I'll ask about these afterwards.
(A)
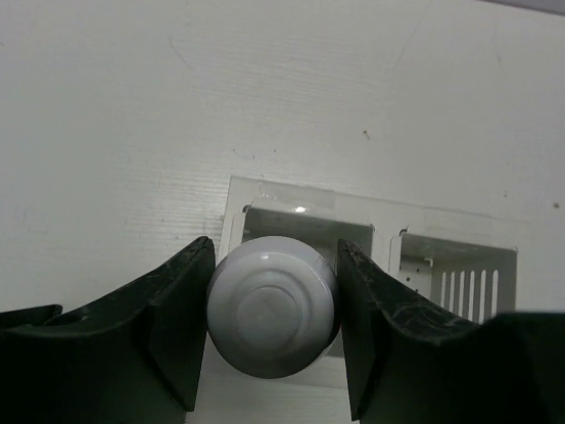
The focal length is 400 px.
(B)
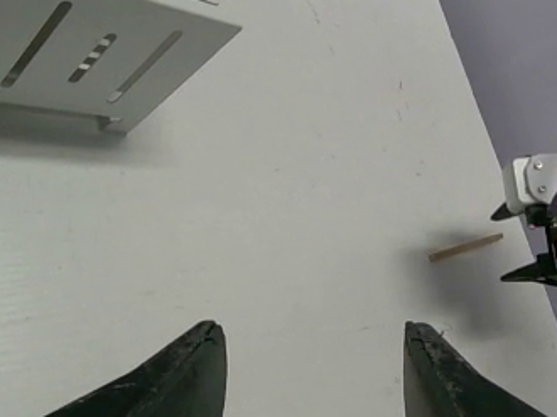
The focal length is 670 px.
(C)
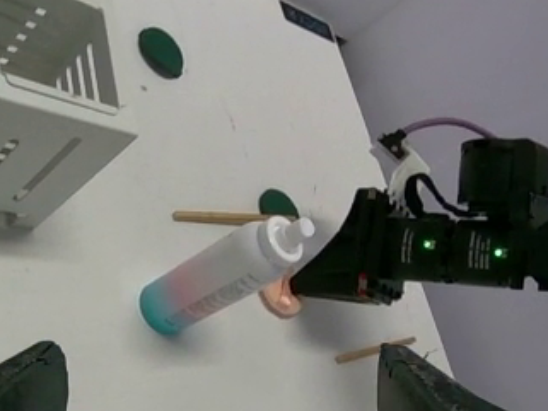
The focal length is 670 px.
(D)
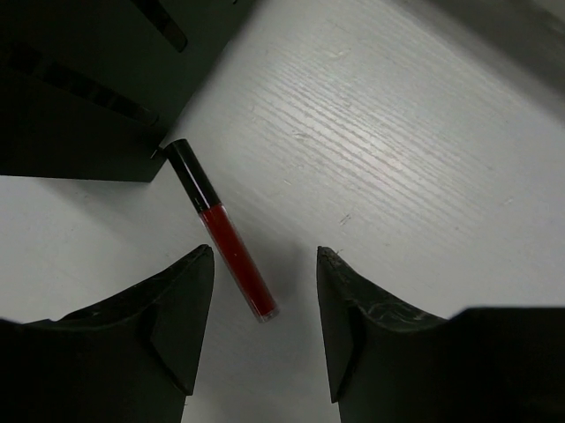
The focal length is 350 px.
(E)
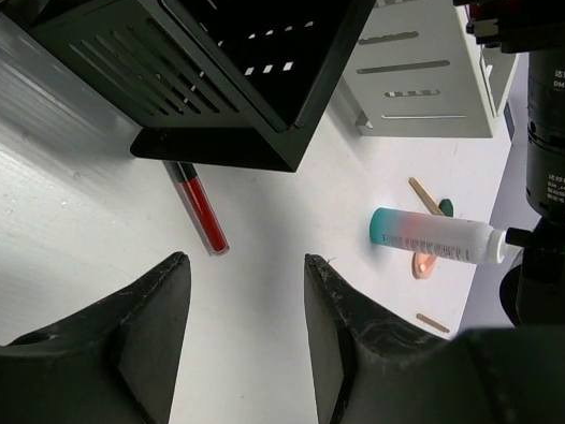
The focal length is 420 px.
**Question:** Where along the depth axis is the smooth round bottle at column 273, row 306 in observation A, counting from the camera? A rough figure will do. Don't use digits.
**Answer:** Five inches.

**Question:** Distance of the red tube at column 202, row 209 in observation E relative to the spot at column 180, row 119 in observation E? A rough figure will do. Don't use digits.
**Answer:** Four inches.

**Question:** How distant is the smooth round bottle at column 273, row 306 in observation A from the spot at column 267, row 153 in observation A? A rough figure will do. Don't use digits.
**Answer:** Ten inches.

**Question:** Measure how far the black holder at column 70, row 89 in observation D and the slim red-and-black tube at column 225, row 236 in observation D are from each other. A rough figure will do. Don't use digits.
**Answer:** Four inches.

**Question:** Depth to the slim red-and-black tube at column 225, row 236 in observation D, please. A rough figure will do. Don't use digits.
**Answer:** Seven inches.

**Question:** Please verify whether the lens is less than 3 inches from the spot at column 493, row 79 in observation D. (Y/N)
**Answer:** N.

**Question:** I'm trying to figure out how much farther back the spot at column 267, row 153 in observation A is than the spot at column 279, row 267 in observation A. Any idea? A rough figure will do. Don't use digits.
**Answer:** Ten inches.

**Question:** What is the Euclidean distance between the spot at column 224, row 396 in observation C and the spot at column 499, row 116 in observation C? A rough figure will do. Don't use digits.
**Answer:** Twenty-one inches.

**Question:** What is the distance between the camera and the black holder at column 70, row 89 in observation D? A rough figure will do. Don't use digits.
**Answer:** Four inches.

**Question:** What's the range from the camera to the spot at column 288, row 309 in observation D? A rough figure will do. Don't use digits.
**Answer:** Seven inches.

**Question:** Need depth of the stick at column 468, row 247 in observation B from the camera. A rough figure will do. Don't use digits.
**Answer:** Twenty-eight inches.

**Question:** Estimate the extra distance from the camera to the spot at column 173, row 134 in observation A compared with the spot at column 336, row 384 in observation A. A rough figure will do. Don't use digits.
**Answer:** Six inches.

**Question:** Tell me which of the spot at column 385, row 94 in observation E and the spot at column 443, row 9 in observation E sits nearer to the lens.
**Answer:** The spot at column 443, row 9 in observation E.

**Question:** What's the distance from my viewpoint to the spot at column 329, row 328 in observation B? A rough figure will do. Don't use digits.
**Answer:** Twenty inches.

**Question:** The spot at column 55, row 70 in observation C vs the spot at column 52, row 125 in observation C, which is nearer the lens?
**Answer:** The spot at column 52, row 125 in observation C.

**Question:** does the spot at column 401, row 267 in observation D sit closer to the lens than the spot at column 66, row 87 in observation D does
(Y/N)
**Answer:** N.

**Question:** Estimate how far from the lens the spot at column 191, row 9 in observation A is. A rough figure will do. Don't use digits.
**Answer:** Fifteen inches.

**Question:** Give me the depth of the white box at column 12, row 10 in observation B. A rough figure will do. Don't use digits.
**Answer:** Thirteen inches.

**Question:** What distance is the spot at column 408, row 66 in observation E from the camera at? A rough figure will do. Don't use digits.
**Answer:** Thirteen inches.

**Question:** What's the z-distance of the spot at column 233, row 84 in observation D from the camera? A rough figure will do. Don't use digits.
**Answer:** Seven inches.

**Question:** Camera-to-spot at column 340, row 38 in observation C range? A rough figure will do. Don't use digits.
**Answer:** Forty-one inches.

